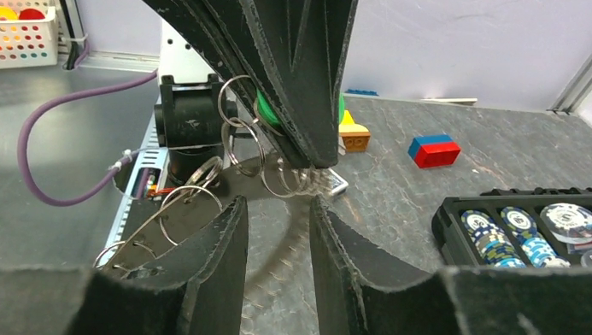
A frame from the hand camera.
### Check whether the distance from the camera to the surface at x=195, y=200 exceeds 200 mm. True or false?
True.

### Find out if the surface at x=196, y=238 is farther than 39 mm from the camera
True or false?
True.

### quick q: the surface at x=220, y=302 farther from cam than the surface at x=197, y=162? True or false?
False.

